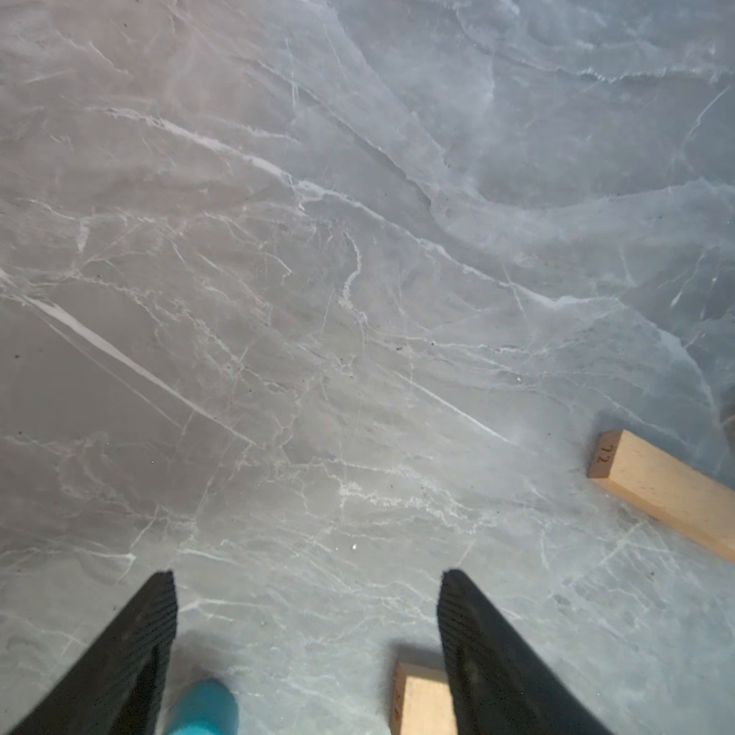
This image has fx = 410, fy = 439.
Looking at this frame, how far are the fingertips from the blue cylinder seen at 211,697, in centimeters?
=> Estimated at 10.7 cm.
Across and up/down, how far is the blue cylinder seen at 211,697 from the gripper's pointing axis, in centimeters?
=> You'd move 3.7 cm left and 9.7 cm down.
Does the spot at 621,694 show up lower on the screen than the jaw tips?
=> Yes.
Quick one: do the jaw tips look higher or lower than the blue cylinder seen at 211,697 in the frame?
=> The jaw tips are higher in the frame.
